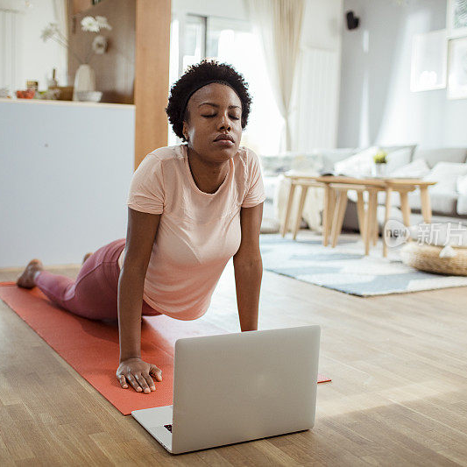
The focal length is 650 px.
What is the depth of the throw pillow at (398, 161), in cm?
632.4
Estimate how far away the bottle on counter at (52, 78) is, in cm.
407.4
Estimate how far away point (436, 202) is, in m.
5.06
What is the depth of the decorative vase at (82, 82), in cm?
429.3
